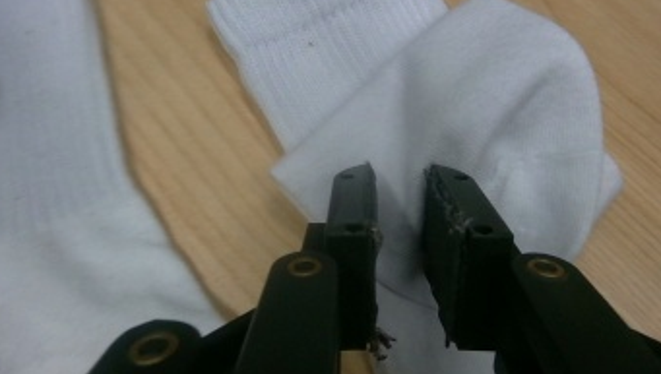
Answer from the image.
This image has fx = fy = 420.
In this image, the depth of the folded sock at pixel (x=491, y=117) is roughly 9.8 cm.
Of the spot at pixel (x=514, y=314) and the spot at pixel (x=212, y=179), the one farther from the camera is the spot at pixel (x=212, y=179).
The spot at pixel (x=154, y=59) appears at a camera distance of 13.3 cm.
